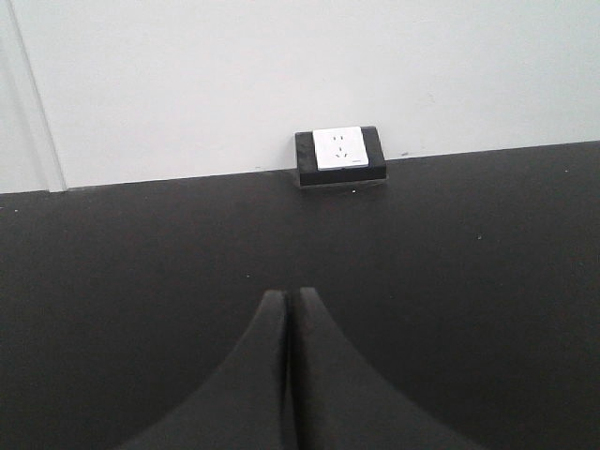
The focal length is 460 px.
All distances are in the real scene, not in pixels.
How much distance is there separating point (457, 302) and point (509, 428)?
0.147 meters

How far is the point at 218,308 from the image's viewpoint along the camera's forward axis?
1.600 feet

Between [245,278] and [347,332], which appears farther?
[245,278]

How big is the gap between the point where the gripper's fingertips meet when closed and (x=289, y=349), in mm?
18

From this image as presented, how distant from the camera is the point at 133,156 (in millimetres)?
826

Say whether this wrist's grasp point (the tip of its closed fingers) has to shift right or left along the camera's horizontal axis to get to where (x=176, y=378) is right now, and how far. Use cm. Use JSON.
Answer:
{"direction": "left", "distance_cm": 9.7}

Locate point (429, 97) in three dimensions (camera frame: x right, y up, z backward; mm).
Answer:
(247, 186, -816)

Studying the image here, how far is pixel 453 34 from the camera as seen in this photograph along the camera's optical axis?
770mm

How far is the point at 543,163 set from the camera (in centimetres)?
78.7

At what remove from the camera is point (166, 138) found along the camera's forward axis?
81.6 centimetres

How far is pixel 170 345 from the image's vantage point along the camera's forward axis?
1.452 feet

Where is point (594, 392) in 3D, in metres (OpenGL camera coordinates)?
(0.235, -0.145, -0.358)

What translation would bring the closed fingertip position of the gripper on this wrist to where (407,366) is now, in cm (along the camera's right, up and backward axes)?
(10.1, -10.8, -27.7)

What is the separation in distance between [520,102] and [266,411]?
2.930 ft

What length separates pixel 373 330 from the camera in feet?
1.444

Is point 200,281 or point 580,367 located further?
point 200,281

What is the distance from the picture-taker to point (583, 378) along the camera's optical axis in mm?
371

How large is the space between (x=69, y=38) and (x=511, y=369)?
0.742 metres

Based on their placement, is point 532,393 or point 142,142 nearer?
point 532,393

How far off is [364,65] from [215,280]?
45.8 cm

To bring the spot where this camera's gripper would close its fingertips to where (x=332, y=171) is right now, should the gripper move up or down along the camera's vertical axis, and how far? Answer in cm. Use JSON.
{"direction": "up", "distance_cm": 8.5}

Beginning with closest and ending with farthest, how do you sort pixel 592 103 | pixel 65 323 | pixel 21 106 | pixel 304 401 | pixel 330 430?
1. pixel 330 430
2. pixel 304 401
3. pixel 65 323
4. pixel 21 106
5. pixel 592 103

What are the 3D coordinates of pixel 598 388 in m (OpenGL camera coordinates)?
(0.240, -0.143, -0.360)

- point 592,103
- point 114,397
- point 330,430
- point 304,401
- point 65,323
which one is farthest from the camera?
point 592,103

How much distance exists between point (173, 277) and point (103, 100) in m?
0.388

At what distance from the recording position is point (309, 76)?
78.6 centimetres

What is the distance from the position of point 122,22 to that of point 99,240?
13.49 inches
